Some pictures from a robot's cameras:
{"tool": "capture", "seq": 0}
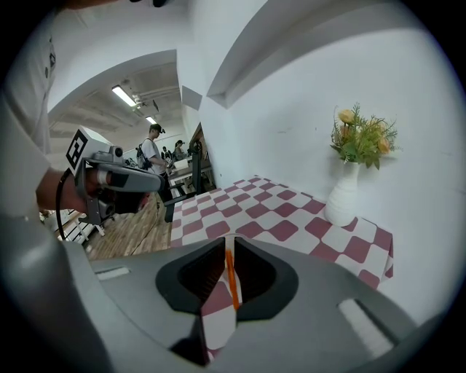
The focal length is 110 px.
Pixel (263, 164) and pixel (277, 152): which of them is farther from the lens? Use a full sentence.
For pixel (263, 164) versus pixel (277, 152), the deeper object is pixel (263, 164).
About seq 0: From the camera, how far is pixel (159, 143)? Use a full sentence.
Pixel (159, 143) lies at roughly 4.530m from the camera.
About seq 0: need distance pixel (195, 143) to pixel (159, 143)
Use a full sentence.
The actual distance between pixel (195, 143) and pixel (159, 143) is close to 4.860m.
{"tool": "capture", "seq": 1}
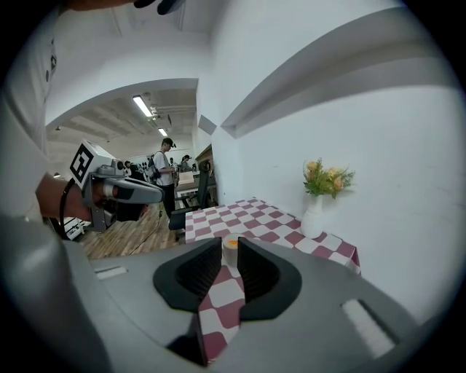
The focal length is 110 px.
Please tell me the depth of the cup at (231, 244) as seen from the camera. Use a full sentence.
The distance between the lens and the cup at (231, 244) is 0.312m.
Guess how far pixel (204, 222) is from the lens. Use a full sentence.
Pixel (204, 222) sits 0.665m from the camera.
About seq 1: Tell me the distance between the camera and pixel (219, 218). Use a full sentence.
The distance from the camera to pixel (219, 218) is 0.693m.
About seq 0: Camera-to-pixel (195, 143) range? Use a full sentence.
The distance from the camera to pixel (195, 143) is 1.144m.
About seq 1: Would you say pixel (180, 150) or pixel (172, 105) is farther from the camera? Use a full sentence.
Ranking pixel (180, 150) and pixel (172, 105) by depth, the farther comes out as pixel (180, 150).
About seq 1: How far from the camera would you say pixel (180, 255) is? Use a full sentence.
Measured from the camera, pixel (180, 255) is 0.064m away.
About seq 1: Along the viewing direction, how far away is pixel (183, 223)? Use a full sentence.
As far as I can tell, pixel (183, 223) is 1.233m from the camera.
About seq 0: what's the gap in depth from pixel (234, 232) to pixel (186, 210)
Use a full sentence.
The front-to-back separation from pixel (234, 232) back to pixel (186, 210) is 0.194m.
